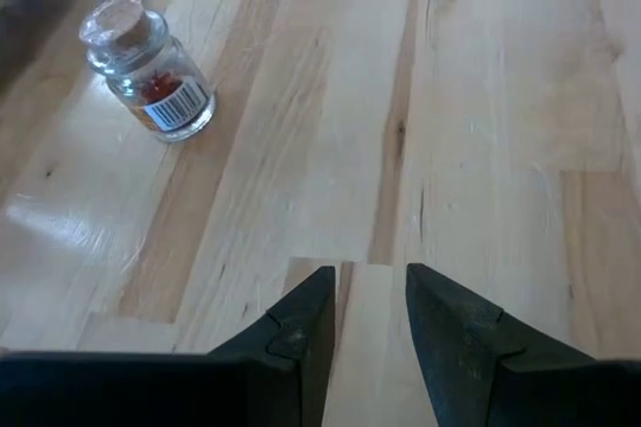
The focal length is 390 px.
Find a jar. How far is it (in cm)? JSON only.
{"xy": [157, 82], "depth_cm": 18.0}
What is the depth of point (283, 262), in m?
0.16
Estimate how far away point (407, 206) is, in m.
0.16
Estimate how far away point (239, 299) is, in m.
0.16
